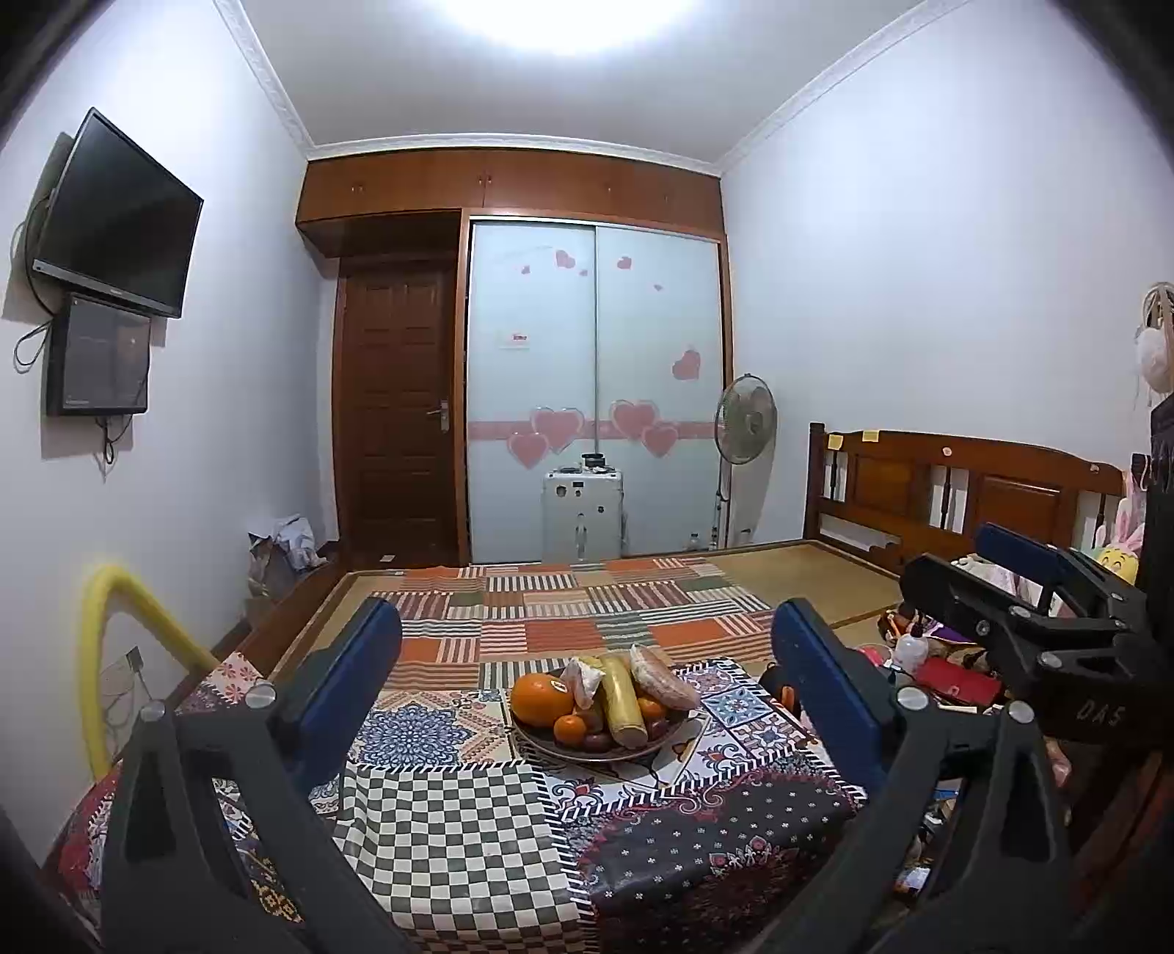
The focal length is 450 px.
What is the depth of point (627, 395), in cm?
243.5
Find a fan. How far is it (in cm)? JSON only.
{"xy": [748, 415], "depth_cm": 201.5}
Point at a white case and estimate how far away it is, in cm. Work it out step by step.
Pixel: (580, 505)
Edges: (542, 517), (622, 517)
Span in pixels = 622 - 542 = 80 px
Physical span: about 36.8 cm
Distance = focal length * physical span / span in pixels = 450 * 36.8 / 80 = 207.0 cm
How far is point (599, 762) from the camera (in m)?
0.355
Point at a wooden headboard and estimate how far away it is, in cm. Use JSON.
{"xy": [866, 478], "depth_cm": 149.6}
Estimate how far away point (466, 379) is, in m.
2.247
